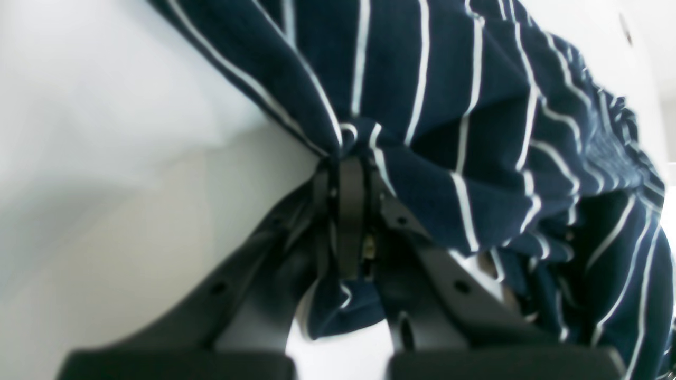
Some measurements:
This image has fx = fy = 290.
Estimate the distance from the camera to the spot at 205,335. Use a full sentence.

The picture puts the spot at 205,335 at a depth of 51 millimetres.

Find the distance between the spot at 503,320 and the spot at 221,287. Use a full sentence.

Measured in 3D, the distance from the spot at 503,320 to the spot at 221,287 is 57 millimetres.

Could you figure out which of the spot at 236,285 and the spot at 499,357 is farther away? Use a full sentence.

Of the spot at 236,285 and the spot at 499,357, the more remote from the camera is the spot at 236,285.

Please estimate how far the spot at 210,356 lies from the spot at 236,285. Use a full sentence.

The spot at 210,356 and the spot at 236,285 are 21 millimetres apart.

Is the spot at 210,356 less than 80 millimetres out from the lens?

Yes.

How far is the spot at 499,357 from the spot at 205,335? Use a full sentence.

Between the spot at 499,357 and the spot at 205,335, the distance is 48 millimetres.

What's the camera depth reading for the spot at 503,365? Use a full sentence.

The spot at 503,365 is at a depth of 41 millimetres.

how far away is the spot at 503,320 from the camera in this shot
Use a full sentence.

From the viewpoint of this photo, the spot at 503,320 is 55 millimetres away.

